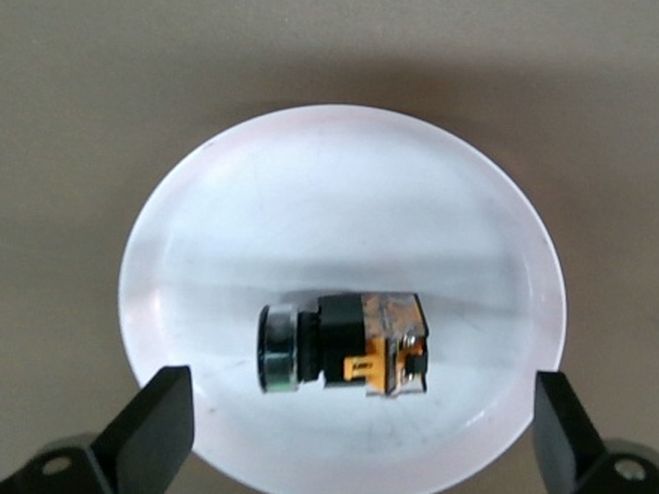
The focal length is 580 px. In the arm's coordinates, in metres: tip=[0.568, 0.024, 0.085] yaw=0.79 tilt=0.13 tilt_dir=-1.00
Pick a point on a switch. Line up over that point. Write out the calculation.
Switch: pixel (345, 345)
Where the gripper would land: (385, 262)
Gap right in the image: about -0.014 m
Gap up in the image: about -0.020 m
Image right, in the arm's axes = (cos(yaw), sin(yaw)) = (cos(0.79), sin(0.79)) = (0.704, 0.710)
Image up, in the arm's axes = (-sin(yaw), cos(yaw)) = (-0.710, 0.704)
Move = gap right * image right + gap up * image up = -0.014 * (0.704, 0.710) + (-0.020) * (-0.710, 0.704) = (0.004, -0.024) m
New position = tip + move = (0.568, 0.024) + (0.004, -0.024) = (0.572, 0.000) m
Distance to move = sqrt(0.004^2 + (-0.024)^2) = 0.024 m
Lined up to begin with (within 0.02 m)? 0.024 >= 0.02, so no
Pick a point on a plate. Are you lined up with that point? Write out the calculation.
Plate: pixel (345, 187)
Where the gripper would land: (385, 262)
Gap right in the image: about -0.016 m
Gap up in the image: about 0.033 m
Image right, in the arm's axes = (cos(yaw), sin(yaw)) = (cos(0.79), sin(0.79)) = (0.704, 0.710)
Image up, in the arm's axes = (-sin(yaw), cos(yaw)) = (-0.710, 0.704)
Move = gap right * image right + gap up * image up = -0.016 * (0.704, 0.710) + 0.033 * (-0.710, 0.704) = (-0.035, 0.012) m
New position = tip + move = (0.568, 0.024) + (-0.035, 0.012) = (0.533, 0.036) m
Distance to move = sqrt((-0.035)^2 + 0.012^2) = 0.037 m
Lined up (within 0.02 m)? 0.037 >= 0.02, so no
